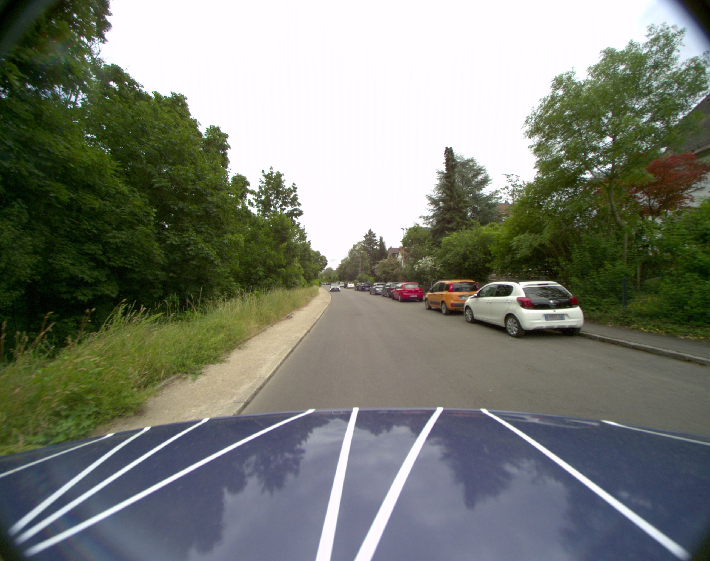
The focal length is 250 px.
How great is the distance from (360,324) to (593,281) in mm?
7908

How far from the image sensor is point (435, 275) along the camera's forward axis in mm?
25217

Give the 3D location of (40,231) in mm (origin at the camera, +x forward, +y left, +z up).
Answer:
(5712, 7225, 1194)

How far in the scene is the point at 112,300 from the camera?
7.35m

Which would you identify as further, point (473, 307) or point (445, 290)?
point (445, 290)

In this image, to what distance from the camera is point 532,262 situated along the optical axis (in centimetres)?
1205

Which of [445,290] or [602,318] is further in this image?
[445,290]

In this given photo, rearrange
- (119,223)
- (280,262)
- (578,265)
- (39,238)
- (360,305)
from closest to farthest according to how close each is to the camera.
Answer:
(39,238), (119,223), (578,265), (360,305), (280,262)

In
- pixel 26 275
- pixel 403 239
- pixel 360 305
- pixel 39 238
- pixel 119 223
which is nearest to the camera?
pixel 26 275

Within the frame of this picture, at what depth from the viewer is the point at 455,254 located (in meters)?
17.0

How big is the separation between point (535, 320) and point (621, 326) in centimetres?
318

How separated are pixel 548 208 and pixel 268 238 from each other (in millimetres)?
19508

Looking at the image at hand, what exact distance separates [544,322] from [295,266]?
23360mm

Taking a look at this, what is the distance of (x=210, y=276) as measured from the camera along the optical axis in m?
11.3

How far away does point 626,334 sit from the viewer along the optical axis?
652 centimetres

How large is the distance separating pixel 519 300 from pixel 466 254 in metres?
10.9

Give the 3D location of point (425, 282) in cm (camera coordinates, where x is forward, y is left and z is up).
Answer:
(2332, -648, 6)

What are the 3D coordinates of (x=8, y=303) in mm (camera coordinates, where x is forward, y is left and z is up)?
(4396, 6124, -357)

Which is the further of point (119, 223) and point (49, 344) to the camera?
point (119, 223)

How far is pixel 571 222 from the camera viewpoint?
1006 cm

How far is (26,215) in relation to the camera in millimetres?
4731

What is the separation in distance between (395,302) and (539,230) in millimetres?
10291

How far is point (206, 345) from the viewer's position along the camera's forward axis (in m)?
4.91
